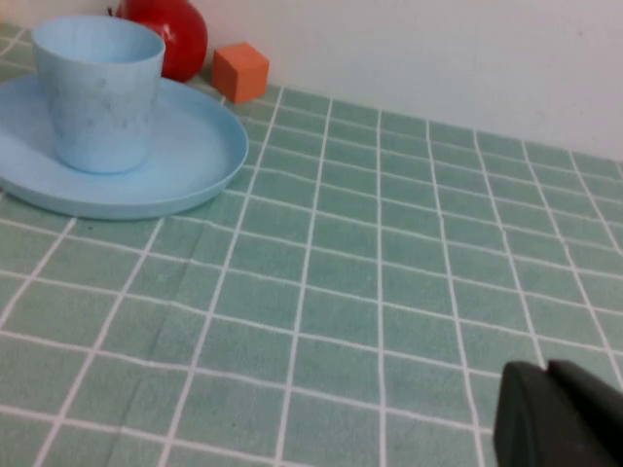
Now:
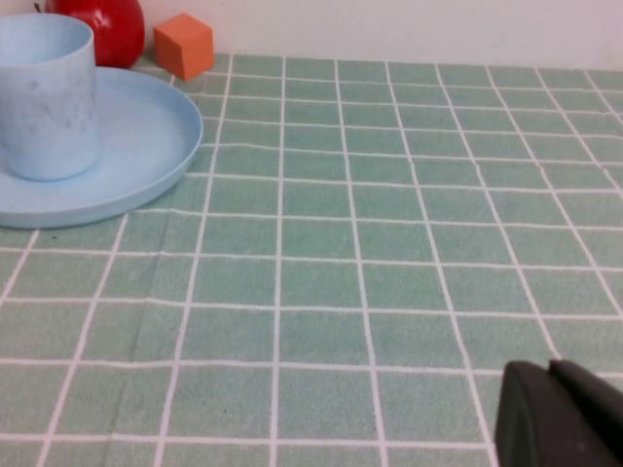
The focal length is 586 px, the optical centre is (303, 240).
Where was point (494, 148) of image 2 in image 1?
[522, 218]
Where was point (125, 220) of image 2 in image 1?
[160, 223]
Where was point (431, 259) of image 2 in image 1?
[450, 313]
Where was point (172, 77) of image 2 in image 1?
[223, 98]
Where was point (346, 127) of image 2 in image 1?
[381, 174]
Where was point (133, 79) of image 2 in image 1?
[189, 94]
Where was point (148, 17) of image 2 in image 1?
[211, 39]
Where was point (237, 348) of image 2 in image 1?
[252, 365]
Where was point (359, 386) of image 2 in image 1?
[367, 424]
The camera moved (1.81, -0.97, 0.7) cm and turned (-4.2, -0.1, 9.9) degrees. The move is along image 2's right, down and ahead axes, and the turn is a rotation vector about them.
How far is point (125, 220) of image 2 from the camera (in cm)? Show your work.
In image 1: (160, 223)
Lens distortion: small
Without the rotation = (160, 223) rotated by (4.2, 0.1, -9.9) degrees = (156, 205)
Parallax in x = 156 - 125 = 31 px
Pixels from centre = 156 - 303 = -147 px
Depth = (focal length · move right - pixels from centre · move ahead) / parallax = (586 · 1.81 - (-147) · 0.7) / 31 = (1060.66 - (-102.9)) / 31 = 1163.56 / 31 = 37.5 cm
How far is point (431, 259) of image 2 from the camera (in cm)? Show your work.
In image 1: (450, 313)
Lens distortion: small
Without the rotation = (450, 313) rotated by (4.2, 0.1, -9.9) degrees = (457, 244)
Parallax in x = 457 - 431 = 26 px
Pixels from centre = 457 - 303 = 154 px
Depth = (focal length · move right - pixels from centre · move ahead) / parallax = (586 · 1.81 - 154 · 0.7) / 26 = (1060.66 - 107.8) / 26 = 952.86 / 26 = 36.6 cm
